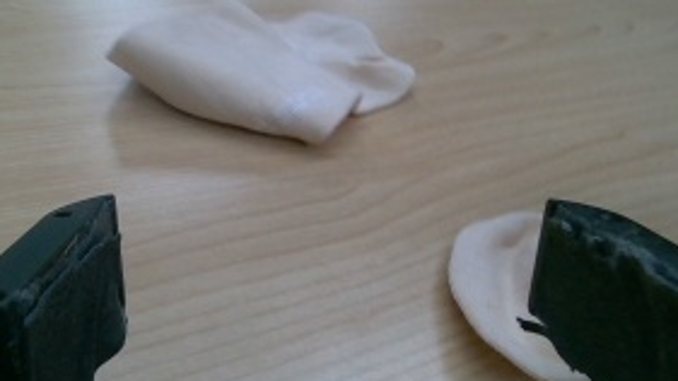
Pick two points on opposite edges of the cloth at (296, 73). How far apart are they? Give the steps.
True span ≈ 12.6 cm
Edge pixels: (123, 35), (401, 97)
Apparent span = √((401 - 123)² + (97 - 35)²) = 285 px
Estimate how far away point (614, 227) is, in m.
0.08
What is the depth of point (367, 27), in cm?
29.3
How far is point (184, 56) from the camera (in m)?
0.20
